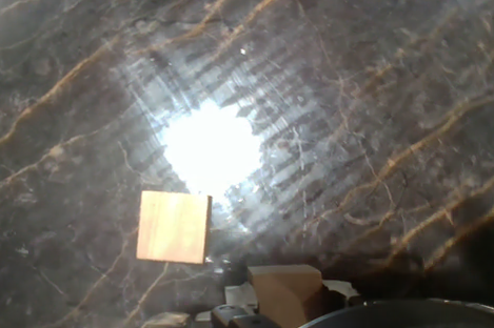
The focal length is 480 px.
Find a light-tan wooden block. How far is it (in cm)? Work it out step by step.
Location: (174, 212)
Opposite edges: (170, 261), (176, 193)
Size in the image = √((176 − 170)² + (261 − 193)²) = 68 px
Real size ≈ 2.9 cm
Distance from the camera = focal length × real size / size in the image = 480 × 2.9 / 68 = 20.5 cm
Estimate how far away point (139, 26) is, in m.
0.238
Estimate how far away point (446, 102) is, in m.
0.230
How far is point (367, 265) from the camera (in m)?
0.229
